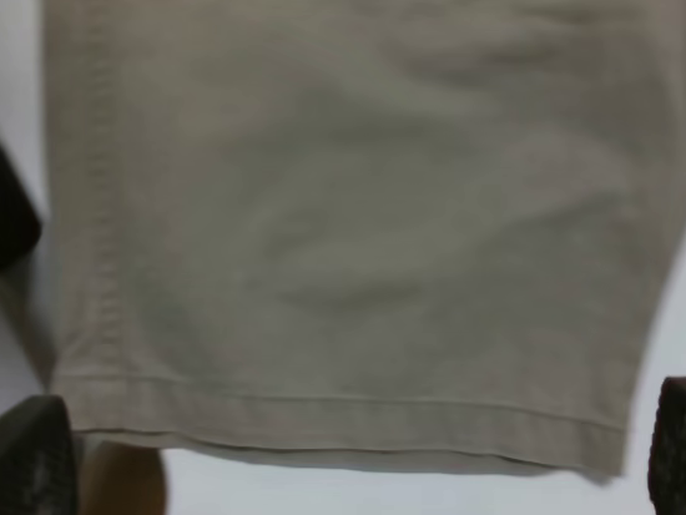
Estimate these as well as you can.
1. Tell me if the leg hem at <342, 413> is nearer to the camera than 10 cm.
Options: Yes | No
No
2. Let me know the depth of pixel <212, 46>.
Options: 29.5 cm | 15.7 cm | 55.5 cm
29.5 cm
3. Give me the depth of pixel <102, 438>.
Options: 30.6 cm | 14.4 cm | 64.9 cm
30.6 cm
